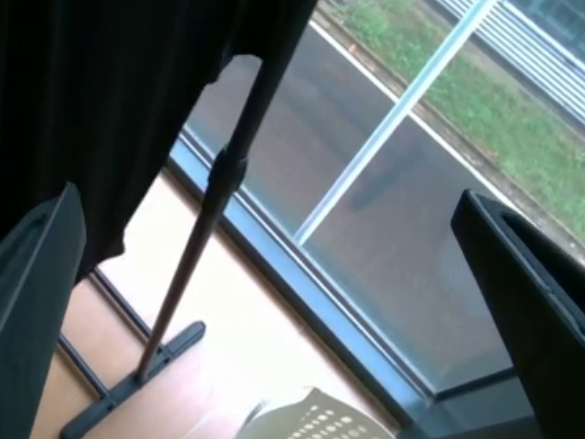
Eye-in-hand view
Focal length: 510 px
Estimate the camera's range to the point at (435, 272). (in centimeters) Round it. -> About 123cm.
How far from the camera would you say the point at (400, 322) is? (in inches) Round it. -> About 54in.
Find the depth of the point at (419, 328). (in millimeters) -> About 1329mm.
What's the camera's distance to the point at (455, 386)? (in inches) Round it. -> About 51in.
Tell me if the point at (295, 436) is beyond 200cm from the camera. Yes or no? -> No.
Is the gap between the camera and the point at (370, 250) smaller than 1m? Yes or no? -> No.
